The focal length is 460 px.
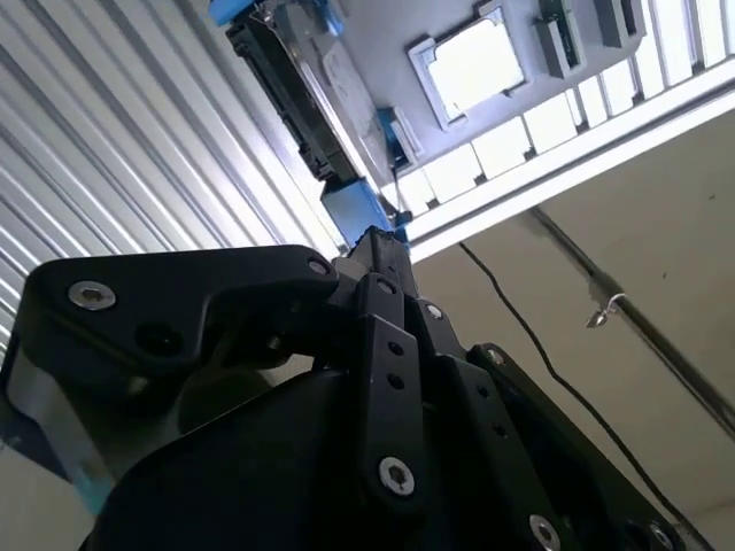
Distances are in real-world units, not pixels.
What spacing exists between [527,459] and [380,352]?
3.3cm

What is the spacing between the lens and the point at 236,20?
15.0 centimetres

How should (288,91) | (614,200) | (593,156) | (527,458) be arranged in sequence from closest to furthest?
1. (527,458)
2. (288,91)
3. (593,156)
4. (614,200)

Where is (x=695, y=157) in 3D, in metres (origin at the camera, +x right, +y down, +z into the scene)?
(0.859, -0.301, 1.170)

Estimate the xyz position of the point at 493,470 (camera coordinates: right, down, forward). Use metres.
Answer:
(0.021, 0.032, 0.074)

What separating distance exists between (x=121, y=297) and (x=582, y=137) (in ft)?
1.119

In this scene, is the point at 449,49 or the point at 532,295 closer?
the point at 449,49

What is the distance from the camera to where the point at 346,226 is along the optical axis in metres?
0.187

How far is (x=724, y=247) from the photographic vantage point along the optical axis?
130.3 centimetres

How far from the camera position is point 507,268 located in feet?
4.383

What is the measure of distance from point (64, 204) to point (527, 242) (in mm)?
1164

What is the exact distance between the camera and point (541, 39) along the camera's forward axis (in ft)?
0.946

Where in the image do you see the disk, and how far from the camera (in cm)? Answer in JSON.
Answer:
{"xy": [301, 93], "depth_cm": 16.2}

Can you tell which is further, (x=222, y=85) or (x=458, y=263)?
(x=458, y=263)

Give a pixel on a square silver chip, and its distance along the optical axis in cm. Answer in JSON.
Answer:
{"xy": [471, 63], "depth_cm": 28.9}

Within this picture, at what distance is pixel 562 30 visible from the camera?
27.8cm

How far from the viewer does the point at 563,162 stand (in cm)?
34.2

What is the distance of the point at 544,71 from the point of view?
0.298 metres

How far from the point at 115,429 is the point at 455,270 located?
130.4cm
